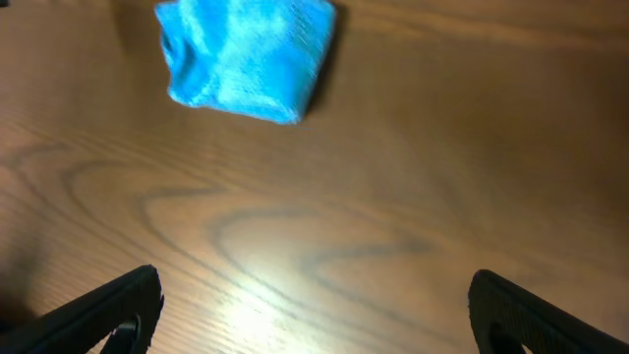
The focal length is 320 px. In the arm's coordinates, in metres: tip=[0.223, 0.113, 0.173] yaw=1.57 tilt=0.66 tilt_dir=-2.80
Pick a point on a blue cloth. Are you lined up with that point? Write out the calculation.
Blue cloth: at (246, 45)
Going straight down, the gripper lands at: (366, 257)
Offset right in the image ≈ -0.098 m
Offset up in the image ≈ 0.184 m
Image right, in the arm's axes = (cos(yaw), sin(yaw)) = (cos(1.57), sin(1.57)) = (0.001, 1.000)
Image up, in the arm's axes = (-sin(yaw), cos(yaw)) = (-1.000, 0.001)
Move = offset right × image right + offset up × image up = -0.098 × (0.001, 1.000) + 0.184 × (-1.000, 0.001) = (-0.184, -0.098) m
Goal = tip + move = (0.223, 0.113) + (-0.184, -0.098) = (0.039, 0.015) m
Distance to move = √((-0.184)² + (-0.098)²) = 0.208 m
Lined up (within 0.02 m)? 0.208 ≥ 0.02, so no
